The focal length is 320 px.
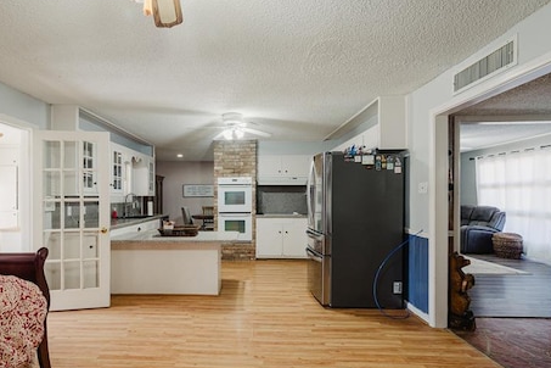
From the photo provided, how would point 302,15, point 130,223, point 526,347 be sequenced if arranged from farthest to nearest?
point 130,223 > point 526,347 > point 302,15

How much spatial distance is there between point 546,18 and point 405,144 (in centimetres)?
176

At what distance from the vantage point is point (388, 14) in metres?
2.16

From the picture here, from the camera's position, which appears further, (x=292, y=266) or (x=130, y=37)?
(x=292, y=266)

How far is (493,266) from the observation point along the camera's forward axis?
20.3 feet

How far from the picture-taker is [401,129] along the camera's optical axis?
151 inches

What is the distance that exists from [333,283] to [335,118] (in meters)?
2.38

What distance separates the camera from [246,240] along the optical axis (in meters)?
6.05

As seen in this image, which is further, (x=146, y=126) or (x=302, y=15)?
(x=146, y=126)

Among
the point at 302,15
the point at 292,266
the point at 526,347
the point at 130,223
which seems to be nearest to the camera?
the point at 302,15

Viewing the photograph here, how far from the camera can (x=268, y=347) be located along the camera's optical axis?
2.57 meters

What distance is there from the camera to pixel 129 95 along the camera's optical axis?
11.3 feet

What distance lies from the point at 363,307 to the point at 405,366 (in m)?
1.21

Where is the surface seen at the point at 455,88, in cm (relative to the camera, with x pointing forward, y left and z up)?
(297, -147, 79)

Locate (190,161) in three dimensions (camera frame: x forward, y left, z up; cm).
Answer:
(906, 250, 64)

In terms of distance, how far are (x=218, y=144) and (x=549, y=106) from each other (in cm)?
484

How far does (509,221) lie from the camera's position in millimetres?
7537

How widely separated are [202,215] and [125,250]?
488cm

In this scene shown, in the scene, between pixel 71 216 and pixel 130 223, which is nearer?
pixel 71 216

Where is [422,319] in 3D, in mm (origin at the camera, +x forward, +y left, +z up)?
(3386, -1431, -1358)

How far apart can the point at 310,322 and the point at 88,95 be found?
11.0 ft

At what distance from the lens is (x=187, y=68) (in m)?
2.81

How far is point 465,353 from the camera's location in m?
2.69
